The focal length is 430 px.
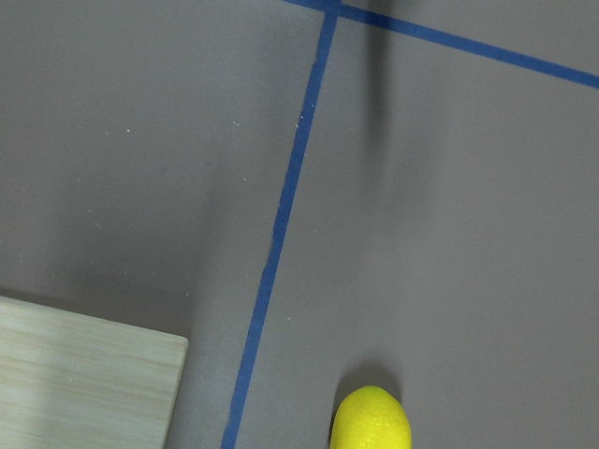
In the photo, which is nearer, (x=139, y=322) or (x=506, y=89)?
(x=139, y=322)

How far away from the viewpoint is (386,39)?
33.1 cm

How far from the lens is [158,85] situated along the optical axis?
0.317m

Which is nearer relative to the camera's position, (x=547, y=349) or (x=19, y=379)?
(x=19, y=379)

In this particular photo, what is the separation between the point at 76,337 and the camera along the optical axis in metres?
0.298

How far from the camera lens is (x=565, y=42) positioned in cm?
34.2

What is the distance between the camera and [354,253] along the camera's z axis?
32.7cm

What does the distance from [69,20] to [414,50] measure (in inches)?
10.07

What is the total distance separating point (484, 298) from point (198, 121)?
0.837ft

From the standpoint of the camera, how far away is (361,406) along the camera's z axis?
29.5 centimetres

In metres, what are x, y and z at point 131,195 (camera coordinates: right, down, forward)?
(-0.123, -0.020, 0.315)

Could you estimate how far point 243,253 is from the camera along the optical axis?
0.320m

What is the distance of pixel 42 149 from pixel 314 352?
24.7 cm

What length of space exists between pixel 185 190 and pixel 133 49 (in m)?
0.110

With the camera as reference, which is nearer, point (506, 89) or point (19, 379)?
point (19, 379)

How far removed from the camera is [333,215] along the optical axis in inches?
12.83

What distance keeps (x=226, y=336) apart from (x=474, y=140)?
0.786 ft

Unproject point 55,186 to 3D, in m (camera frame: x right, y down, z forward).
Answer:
(-0.176, -0.026, 0.311)

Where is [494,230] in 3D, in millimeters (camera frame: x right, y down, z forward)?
(150, 6, 335)

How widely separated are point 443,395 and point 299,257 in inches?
5.98

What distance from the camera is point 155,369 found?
0.303m
